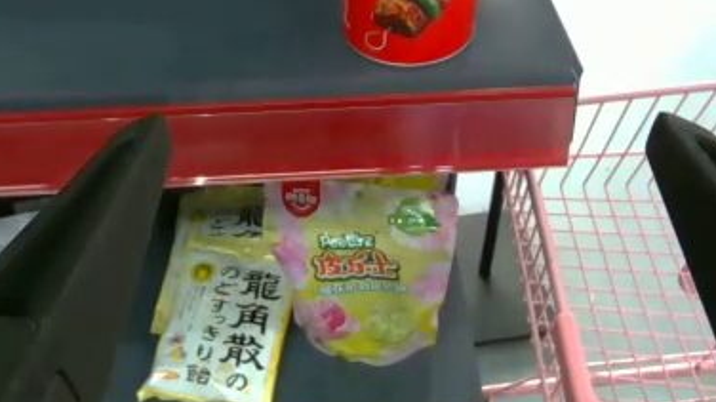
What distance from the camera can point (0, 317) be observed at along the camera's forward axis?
79mm

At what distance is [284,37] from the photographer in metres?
0.311

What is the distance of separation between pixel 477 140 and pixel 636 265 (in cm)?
103.2

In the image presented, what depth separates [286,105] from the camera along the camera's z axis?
284mm

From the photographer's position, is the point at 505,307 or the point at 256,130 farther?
the point at 505,307

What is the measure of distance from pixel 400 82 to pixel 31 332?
0.763 ft

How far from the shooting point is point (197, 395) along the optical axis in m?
0.625

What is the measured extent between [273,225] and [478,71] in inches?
12.65

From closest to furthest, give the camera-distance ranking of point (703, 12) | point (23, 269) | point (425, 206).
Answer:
1. point (23, 269)
2. point (425, 206)
3. point (703, 12)

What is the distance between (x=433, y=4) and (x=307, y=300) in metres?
0.401

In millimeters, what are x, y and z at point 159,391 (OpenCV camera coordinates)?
(-199, 190, 626)

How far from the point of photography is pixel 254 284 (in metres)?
0.696

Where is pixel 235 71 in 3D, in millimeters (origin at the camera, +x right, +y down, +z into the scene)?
(-59, -62, 292)

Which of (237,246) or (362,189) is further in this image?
(237,246)

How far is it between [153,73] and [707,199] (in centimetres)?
25.2

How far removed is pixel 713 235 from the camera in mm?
103

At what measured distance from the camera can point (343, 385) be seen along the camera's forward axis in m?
0.655

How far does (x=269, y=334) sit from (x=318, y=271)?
131mm

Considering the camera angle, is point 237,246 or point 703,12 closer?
point 237,246

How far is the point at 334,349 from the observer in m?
0.666

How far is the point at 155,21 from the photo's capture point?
1.054 ft

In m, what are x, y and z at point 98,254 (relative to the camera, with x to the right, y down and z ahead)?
(-0.039, 0.008, 0.092)

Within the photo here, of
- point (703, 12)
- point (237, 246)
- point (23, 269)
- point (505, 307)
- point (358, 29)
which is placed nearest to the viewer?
point (23, 269)
